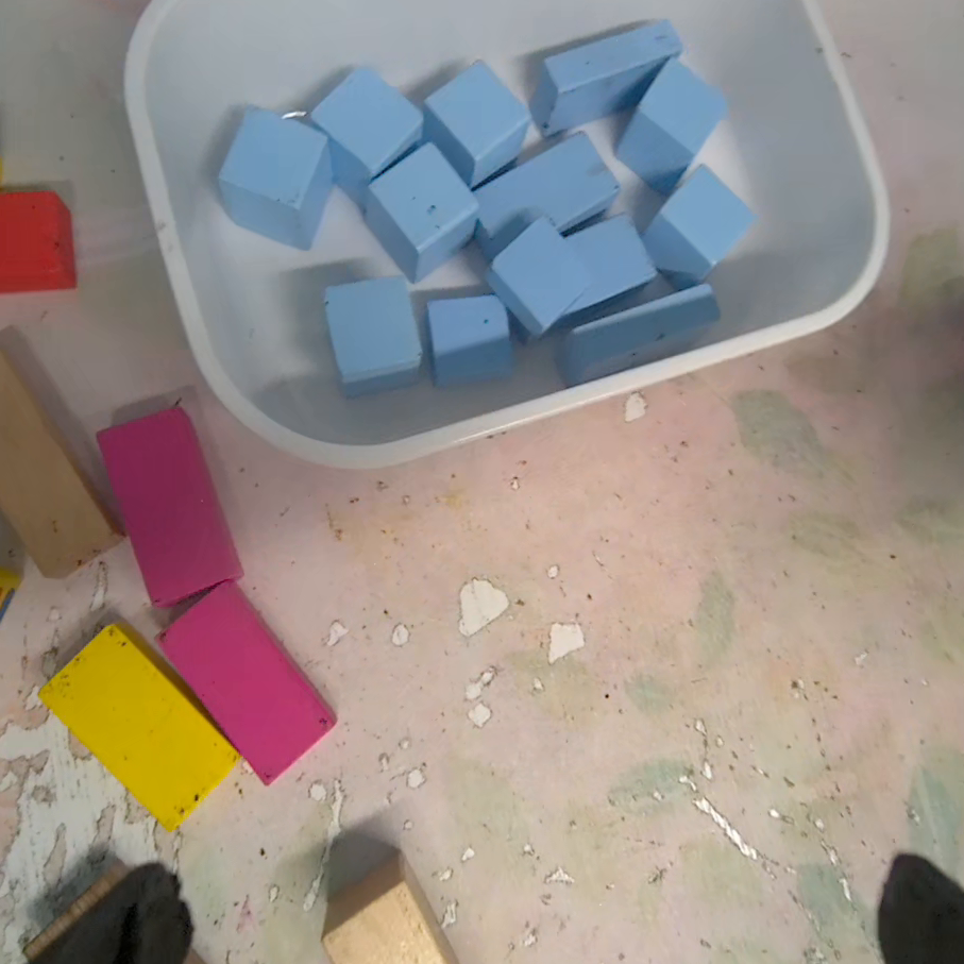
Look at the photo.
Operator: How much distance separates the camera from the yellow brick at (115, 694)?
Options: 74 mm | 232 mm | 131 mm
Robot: 232 mm
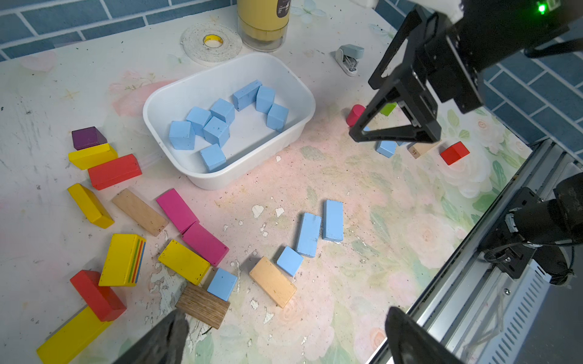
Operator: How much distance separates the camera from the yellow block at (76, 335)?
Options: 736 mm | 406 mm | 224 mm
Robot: 224 mm
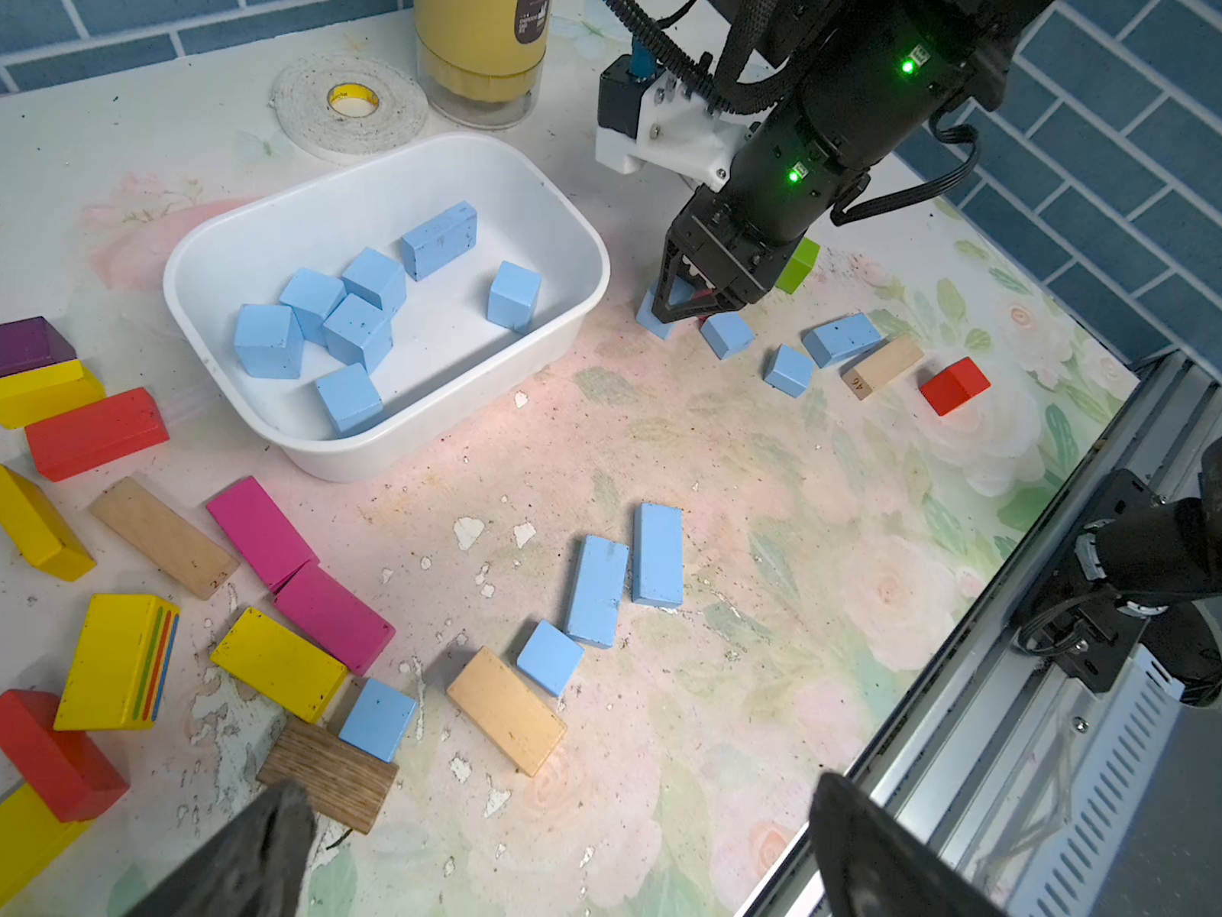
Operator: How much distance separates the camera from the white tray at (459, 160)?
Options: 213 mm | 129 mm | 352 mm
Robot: 352 mm
